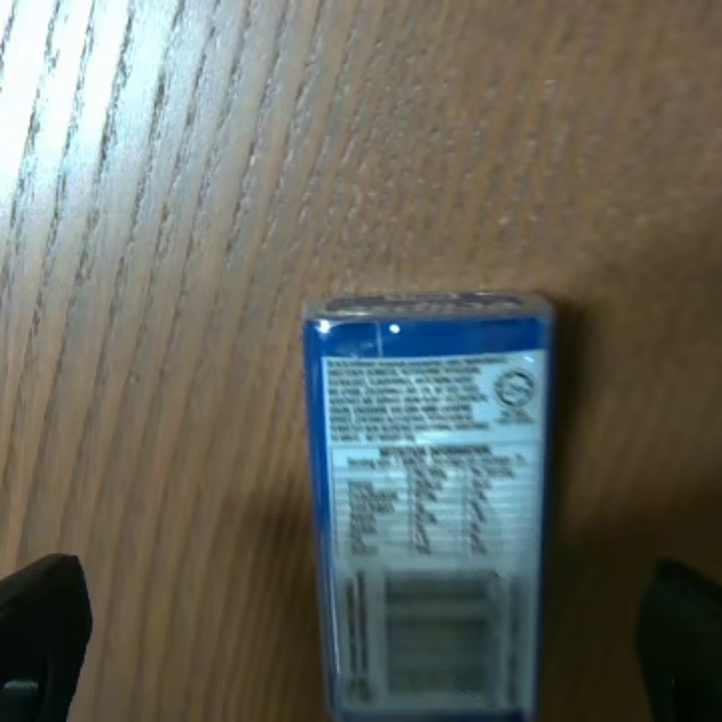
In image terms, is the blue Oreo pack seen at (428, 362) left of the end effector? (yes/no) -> No.
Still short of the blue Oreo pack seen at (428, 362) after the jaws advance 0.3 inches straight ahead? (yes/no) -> Yes.
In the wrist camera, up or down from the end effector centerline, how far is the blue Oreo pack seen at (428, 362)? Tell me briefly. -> Roughly 1.1 inches up.
